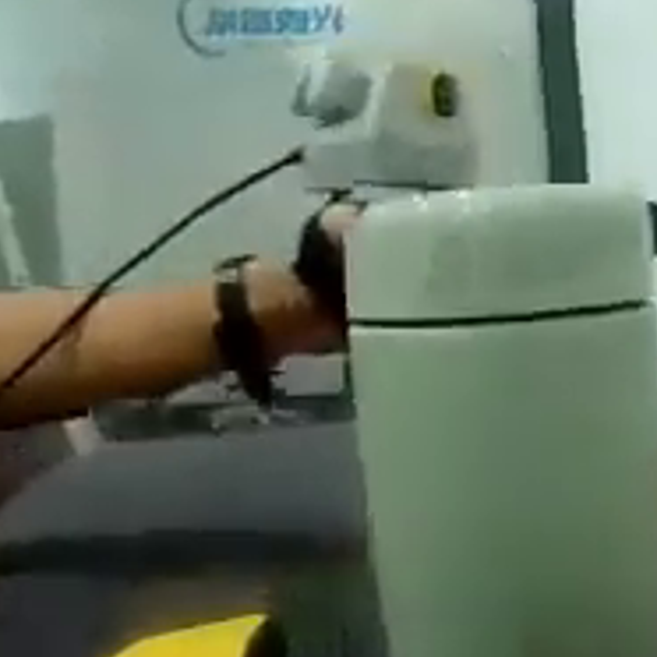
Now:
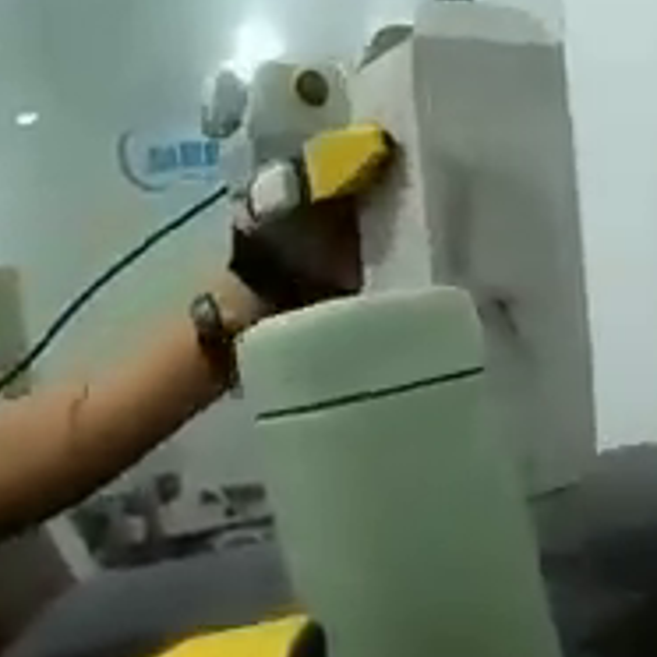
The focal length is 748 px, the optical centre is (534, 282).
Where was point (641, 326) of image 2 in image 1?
out of view
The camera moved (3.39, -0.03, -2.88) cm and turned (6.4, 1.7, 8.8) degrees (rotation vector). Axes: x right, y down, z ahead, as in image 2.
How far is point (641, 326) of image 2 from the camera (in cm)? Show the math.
Match in image 1: out of view, so can't triangulate
Depth ≈ 88.9 cm
